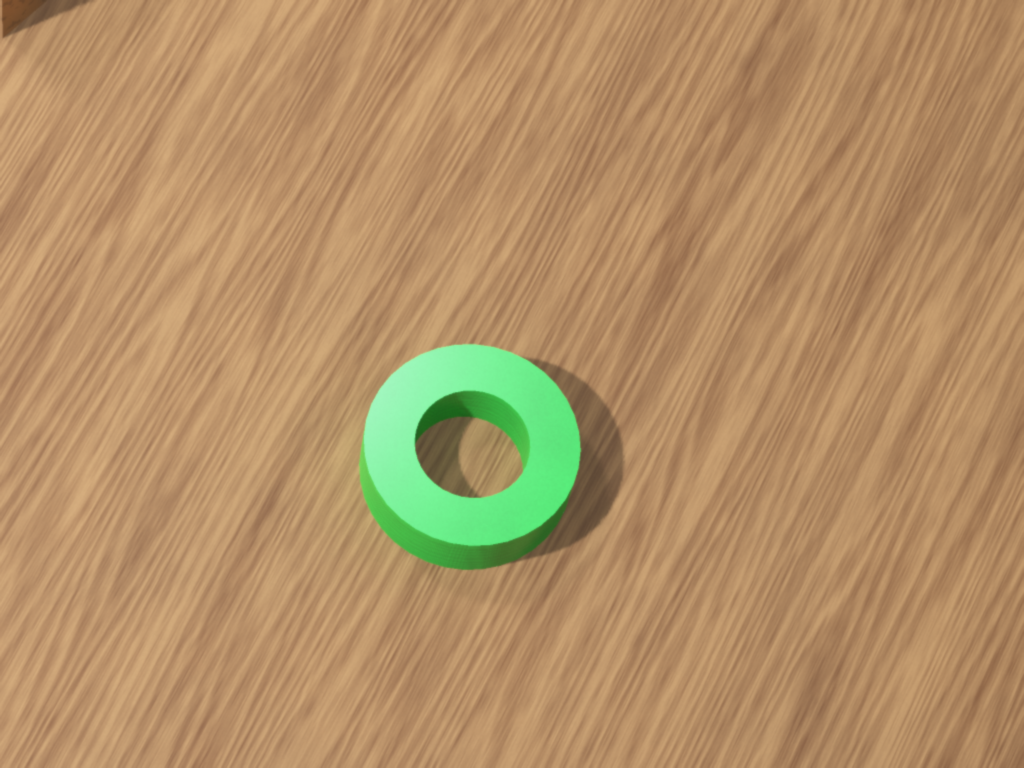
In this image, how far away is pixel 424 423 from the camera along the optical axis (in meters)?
1.15

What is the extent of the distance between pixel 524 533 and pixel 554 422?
34mm

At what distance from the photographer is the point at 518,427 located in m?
1.15

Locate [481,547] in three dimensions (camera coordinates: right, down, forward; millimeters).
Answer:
(-8, 45, 1126)

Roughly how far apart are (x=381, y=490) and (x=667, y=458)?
86mm

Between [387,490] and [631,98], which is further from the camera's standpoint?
[631,98]

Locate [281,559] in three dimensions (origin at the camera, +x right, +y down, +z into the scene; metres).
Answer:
(-0.063, 0.048, 1.137)

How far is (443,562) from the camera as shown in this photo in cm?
113.8

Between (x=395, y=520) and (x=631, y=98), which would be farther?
(x=631, y=98)

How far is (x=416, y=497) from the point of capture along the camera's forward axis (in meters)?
1.13

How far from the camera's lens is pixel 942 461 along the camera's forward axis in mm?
1169

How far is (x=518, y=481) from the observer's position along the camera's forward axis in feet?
3.72

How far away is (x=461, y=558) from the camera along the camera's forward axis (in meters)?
1.13

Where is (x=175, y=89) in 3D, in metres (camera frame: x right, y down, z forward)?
(-0.097, -0.085, 1.191)

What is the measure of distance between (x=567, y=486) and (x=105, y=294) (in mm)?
143

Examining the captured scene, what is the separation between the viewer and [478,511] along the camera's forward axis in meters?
1.13

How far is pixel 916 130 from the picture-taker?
1.21 metres

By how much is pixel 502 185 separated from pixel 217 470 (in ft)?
0.40

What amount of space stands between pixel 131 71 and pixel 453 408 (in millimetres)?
140
